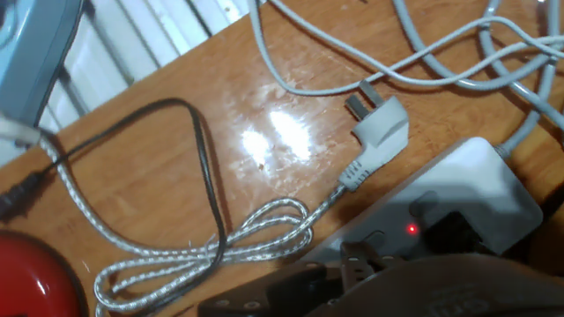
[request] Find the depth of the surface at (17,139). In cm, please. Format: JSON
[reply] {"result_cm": 27.5}
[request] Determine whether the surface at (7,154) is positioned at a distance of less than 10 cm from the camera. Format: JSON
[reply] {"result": false}
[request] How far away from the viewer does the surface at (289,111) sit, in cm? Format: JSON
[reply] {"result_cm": 29.5}
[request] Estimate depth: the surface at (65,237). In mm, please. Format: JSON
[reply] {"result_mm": 304}
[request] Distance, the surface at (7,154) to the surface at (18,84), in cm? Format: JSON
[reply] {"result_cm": 6.3}
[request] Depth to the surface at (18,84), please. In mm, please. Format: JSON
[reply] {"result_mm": 281}
